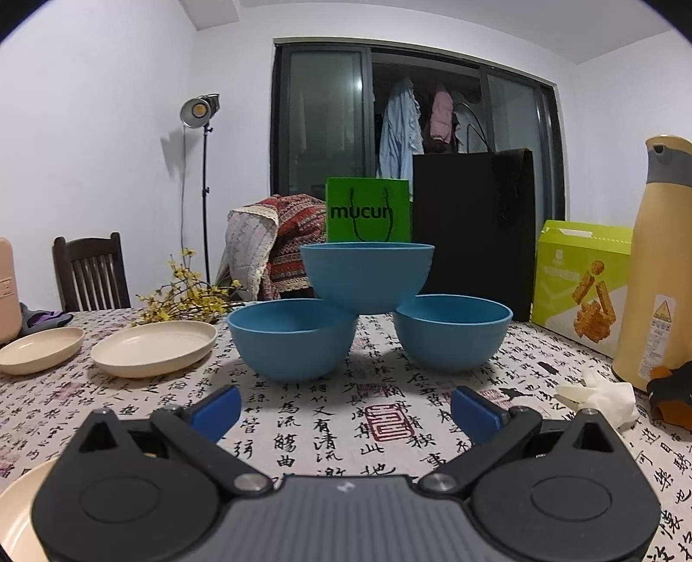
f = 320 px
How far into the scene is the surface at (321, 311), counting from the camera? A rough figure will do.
16 inches

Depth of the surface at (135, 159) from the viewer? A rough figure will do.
47 inches

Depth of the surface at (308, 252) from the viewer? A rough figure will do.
13 inches

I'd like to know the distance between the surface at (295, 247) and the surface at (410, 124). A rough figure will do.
78 inches

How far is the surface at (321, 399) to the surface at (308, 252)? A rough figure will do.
6 inches

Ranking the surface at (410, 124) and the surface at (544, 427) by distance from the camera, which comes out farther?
The surface at (410, 124)

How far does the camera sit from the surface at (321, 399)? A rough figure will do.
12 inches

